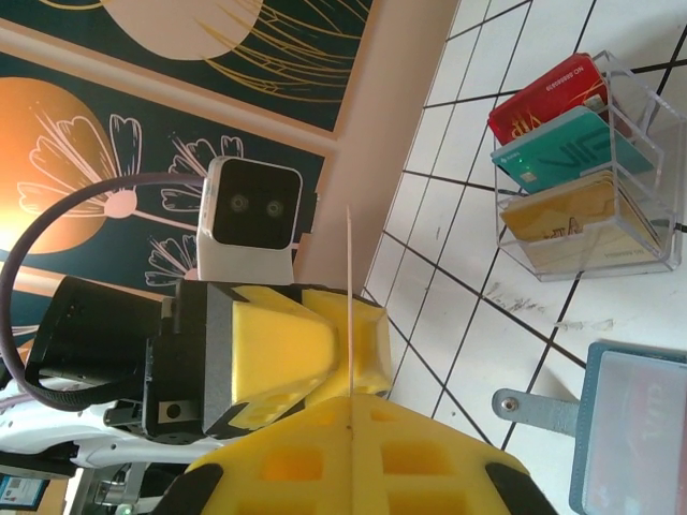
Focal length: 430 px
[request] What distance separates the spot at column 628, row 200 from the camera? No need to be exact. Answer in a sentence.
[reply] From where the picture was taken, the spot at column 628, row 200 is about 235 millimetres away.
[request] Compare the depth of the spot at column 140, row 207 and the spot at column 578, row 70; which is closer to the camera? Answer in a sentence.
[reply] Of the spot at column 578, row 70 and the spot at column 140, row 207, the one nearer the lens is the spot at column 578, row 70.
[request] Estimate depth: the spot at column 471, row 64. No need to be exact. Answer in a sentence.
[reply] Along the camera's viewing axis, the spot at column 471, row 64 is 531 millimetres out.
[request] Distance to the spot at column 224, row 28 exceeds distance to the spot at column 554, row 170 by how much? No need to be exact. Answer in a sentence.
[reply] With the spot at column 554, row 170 set to zero depth, the spot at column 224, row 28 sits at 345 millimetres.
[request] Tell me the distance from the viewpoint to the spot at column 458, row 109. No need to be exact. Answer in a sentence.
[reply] Seen from the camera, the spot at column 458, row 109 lies at a depth of 536 millimetres.
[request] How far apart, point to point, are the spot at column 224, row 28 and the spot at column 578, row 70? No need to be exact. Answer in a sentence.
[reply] The spot at column 224, row 28 and the spot at column 578, row 70 sit about 555 millimetres from each other.
